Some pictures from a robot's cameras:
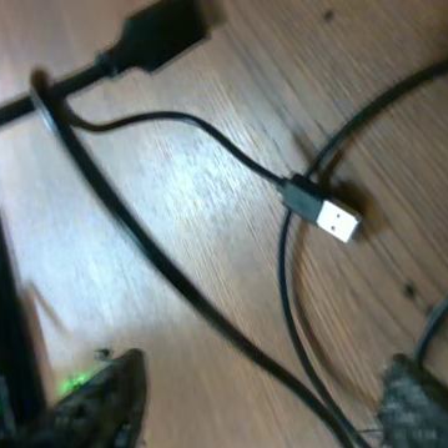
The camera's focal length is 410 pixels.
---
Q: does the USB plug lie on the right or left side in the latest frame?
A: Right.
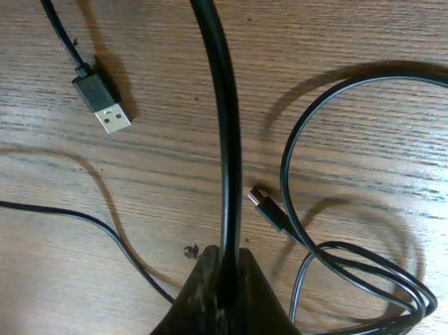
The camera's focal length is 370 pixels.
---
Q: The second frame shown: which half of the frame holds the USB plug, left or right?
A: Left.
